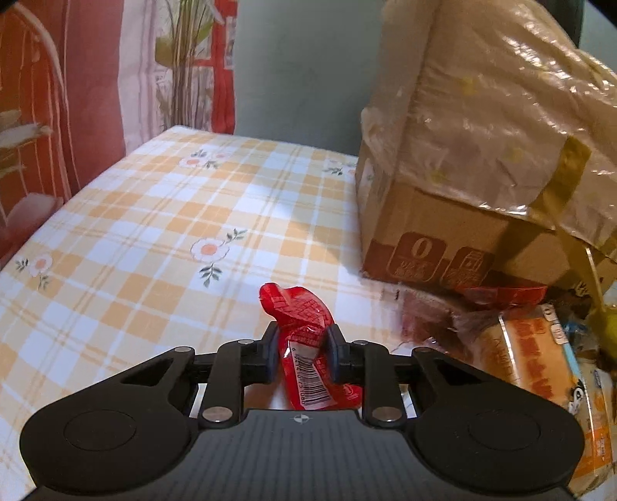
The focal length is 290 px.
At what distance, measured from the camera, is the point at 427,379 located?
74 millimetres

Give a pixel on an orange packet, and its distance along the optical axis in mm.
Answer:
(539,358), 129 mm

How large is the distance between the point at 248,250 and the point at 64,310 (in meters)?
0.158

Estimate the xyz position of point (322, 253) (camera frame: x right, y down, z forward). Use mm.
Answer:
(16, -7, 237)

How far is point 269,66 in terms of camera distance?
3.006 feet

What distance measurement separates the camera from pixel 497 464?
1.43 inches

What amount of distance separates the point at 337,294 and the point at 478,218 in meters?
0.114

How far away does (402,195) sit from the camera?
0.546ft

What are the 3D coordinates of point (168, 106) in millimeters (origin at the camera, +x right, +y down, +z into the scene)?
(-257, -296, 448)

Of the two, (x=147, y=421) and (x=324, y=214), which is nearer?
(x=147, y=421)

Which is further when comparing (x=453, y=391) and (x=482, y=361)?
(x=482, y=361)

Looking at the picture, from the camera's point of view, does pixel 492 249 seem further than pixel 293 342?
Yes

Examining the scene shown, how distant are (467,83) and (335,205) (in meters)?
0.193

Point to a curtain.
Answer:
(58, 96)

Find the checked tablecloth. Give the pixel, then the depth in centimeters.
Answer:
(154,231), 23.1 centimeters

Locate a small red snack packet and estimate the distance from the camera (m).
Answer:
[304, 338], 0.134 m

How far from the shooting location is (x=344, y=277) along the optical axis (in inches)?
8.68

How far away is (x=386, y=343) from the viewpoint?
0.591 feet

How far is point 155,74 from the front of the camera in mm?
372

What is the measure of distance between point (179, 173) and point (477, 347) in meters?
0.347

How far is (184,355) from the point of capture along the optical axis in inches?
3.52
